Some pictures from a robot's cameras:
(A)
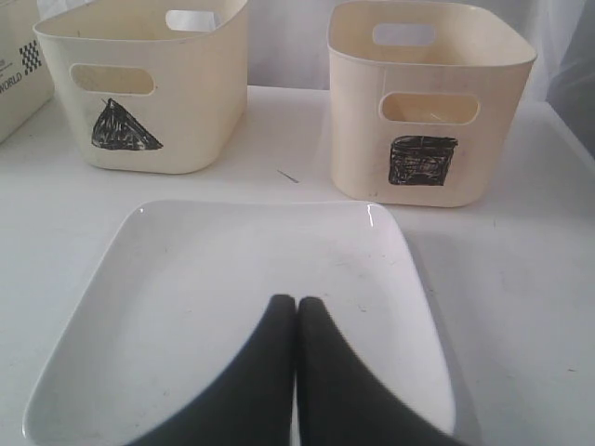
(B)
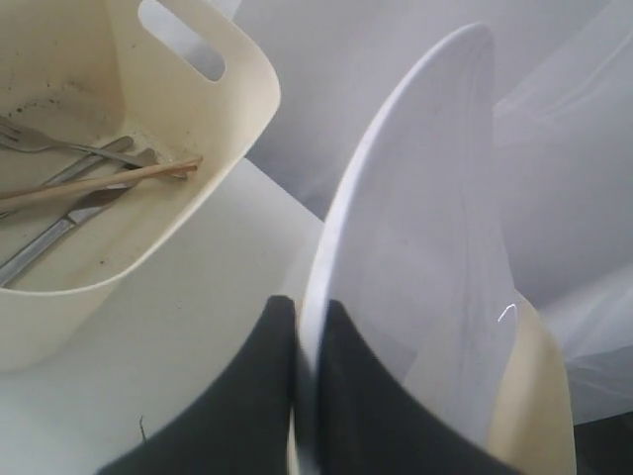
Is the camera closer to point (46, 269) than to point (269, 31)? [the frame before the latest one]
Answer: Yes
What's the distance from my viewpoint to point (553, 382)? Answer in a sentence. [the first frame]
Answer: The camera is separated from point (553, 382) by 30.4 cm.
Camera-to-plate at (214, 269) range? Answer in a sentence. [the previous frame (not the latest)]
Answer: The depth at the plate at (214, 269) is 39.4 cm.
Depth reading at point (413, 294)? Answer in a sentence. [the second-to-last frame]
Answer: The camera sees point (413, 294) at a depth of 36.3 cm.
